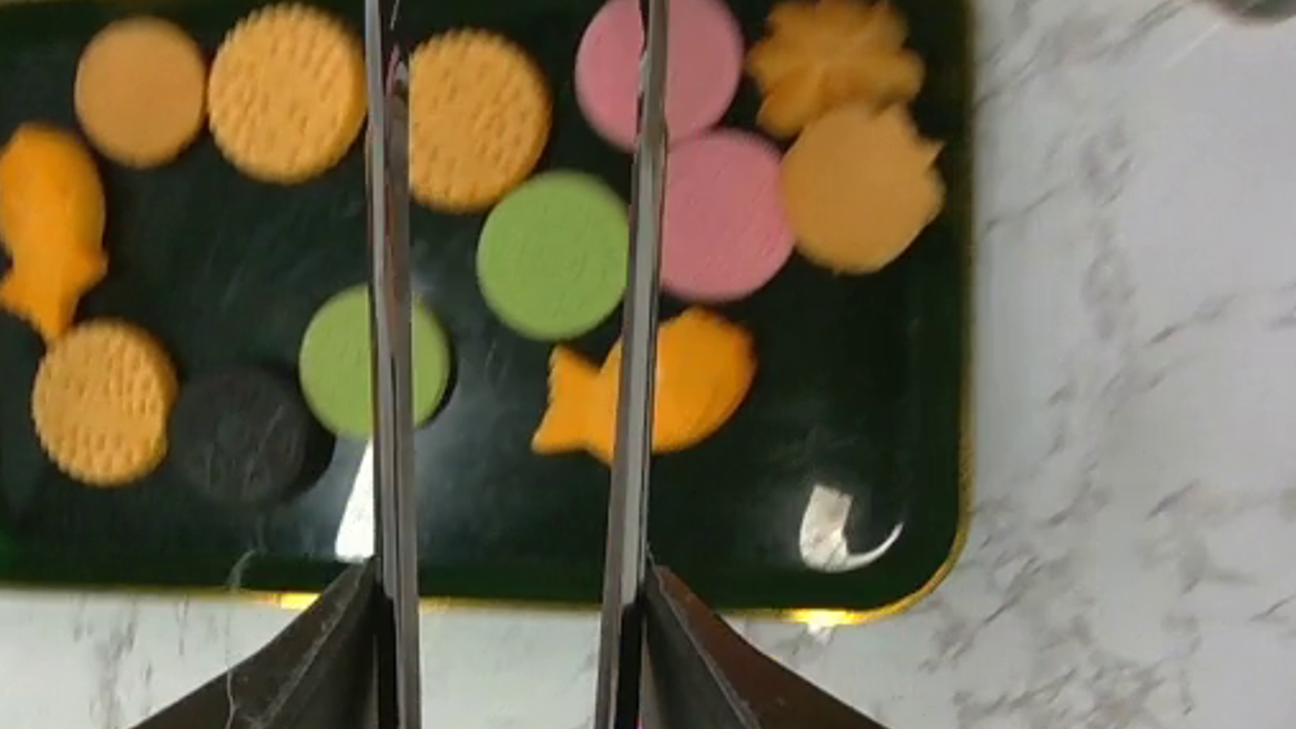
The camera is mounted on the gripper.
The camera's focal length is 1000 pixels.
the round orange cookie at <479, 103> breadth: 4 centimetres
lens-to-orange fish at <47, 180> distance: 30 centimetres
